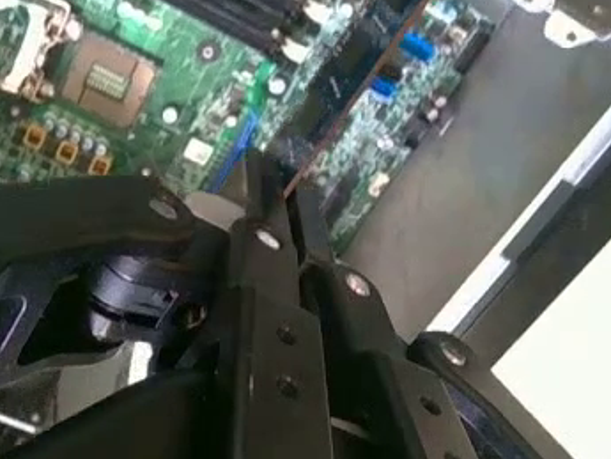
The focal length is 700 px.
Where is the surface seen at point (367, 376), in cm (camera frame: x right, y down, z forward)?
(0.8, 2.0, 9.8)

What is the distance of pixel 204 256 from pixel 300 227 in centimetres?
2.7

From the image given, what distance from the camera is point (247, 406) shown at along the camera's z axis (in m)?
0.076

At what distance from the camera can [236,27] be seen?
0.334 m

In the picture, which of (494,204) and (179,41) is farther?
(179,41)

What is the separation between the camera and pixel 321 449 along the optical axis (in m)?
0.076

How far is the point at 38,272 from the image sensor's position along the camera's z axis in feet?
0.283

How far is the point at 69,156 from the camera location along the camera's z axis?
0.363 metres

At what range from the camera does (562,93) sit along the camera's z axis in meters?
0.285

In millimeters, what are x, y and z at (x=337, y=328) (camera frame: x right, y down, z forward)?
(5, 15, 110)

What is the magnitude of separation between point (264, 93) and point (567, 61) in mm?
144

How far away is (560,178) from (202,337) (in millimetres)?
156

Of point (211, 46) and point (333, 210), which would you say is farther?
point (333, 210)

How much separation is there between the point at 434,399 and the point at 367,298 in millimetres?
31

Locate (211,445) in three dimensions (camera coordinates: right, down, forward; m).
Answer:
(-0.010, 0.023, 0.076)

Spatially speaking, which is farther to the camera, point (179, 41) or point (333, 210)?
point (333, 210)

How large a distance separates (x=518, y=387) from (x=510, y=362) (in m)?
0.011

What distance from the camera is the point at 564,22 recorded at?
205mm

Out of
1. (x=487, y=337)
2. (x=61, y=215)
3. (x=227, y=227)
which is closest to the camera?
(x=61, y=215)

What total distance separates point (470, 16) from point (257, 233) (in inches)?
10.22

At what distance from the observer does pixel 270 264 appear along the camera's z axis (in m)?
0.116

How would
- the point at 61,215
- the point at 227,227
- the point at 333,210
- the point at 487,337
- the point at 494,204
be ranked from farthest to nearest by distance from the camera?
the point at 333,210, the point at 494,204, the point at 487,337, the point at 227,227, the point at 61,215

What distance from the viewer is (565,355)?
0.817 feet
